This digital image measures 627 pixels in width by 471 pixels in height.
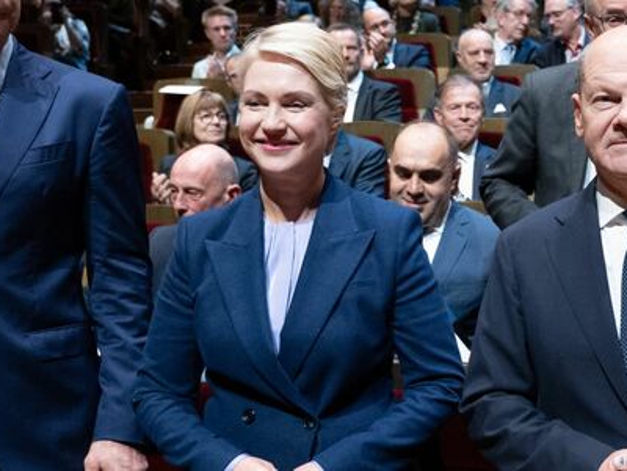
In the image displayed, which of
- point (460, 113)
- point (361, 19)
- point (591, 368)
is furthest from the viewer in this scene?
point (361, 19)

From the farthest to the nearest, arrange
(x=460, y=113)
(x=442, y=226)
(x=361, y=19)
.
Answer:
(x=361, y=19) → (x=460, y=113) → (x=442, y=226)

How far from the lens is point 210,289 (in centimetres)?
202

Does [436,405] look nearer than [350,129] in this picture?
Yes

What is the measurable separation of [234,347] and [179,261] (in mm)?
149

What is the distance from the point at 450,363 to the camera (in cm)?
202

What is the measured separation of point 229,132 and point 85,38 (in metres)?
3.66

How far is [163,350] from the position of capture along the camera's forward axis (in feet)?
6.68

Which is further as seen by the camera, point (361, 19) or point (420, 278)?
point (361, 19)

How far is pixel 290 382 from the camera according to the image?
197 centimetres

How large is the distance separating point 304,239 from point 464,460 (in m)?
0.72

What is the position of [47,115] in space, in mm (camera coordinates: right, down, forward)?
(-327, -148, 1990)

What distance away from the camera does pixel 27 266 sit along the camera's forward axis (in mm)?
1974

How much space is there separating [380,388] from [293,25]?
471 millimetres

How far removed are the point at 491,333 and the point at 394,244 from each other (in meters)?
0.17

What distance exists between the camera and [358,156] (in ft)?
15.5

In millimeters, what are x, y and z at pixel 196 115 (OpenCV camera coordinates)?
(-404, -415, 5611)

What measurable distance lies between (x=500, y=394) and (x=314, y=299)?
25 cm

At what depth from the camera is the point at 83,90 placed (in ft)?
6.60

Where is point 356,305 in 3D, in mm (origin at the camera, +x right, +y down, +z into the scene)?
(53, 85, 1985)

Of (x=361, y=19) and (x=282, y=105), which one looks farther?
(x=361, y=19)

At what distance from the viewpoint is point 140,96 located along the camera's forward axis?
9.24m

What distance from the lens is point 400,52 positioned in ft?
27.9
